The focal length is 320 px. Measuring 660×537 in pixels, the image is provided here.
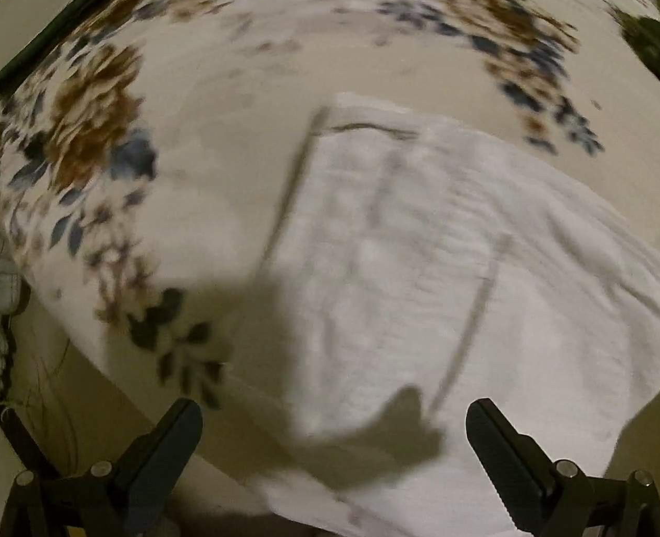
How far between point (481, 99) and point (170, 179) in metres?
0.188

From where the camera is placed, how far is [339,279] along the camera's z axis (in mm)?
147

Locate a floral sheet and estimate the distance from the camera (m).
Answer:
(227, 83), 0.178 m

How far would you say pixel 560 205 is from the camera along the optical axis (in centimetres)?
14.3

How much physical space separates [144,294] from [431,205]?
0.516 ft

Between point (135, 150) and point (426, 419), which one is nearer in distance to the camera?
point (426, 419)

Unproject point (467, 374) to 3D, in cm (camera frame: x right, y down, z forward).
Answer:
(6.3, 4.7, 13.1)

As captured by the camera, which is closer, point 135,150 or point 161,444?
point 161,444

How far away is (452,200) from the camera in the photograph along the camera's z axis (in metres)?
0.150

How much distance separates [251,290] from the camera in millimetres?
149

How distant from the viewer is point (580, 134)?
0.489 feet

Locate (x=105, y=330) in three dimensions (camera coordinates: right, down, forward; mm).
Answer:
(-133, 32, 154)

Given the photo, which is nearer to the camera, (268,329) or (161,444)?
(161,444)

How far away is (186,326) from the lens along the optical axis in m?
0.148

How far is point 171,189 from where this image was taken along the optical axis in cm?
16.7

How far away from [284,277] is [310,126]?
83 mm

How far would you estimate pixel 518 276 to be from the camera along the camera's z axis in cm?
14.2

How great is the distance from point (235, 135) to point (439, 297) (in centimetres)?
13.9
